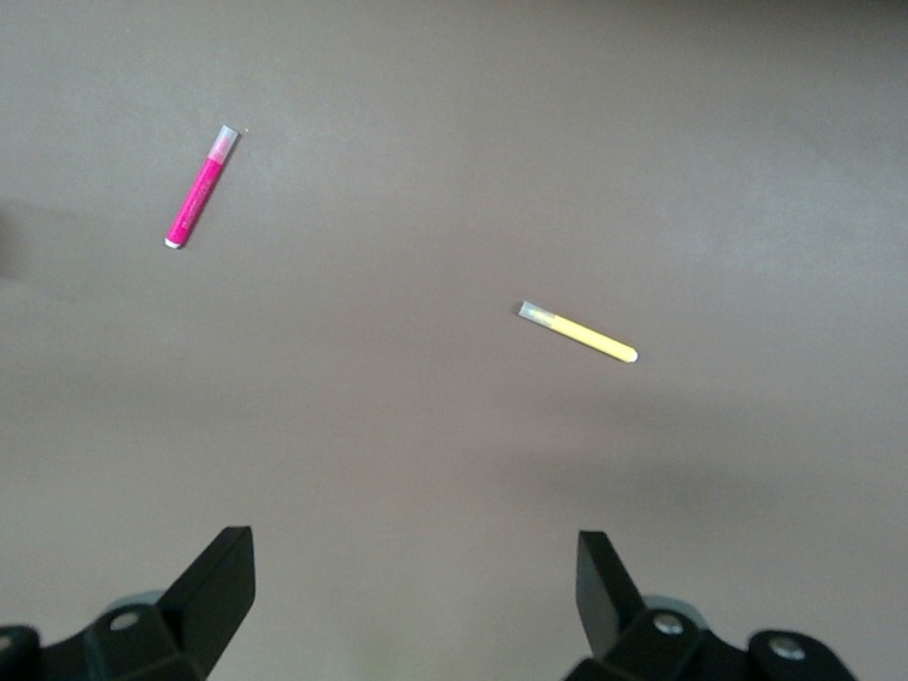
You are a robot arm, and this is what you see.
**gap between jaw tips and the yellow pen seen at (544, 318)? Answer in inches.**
~16.9 inches

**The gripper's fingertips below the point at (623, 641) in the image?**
no

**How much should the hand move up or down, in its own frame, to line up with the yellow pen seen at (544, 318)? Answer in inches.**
1.5 inches up

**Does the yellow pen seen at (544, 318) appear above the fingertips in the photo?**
yes

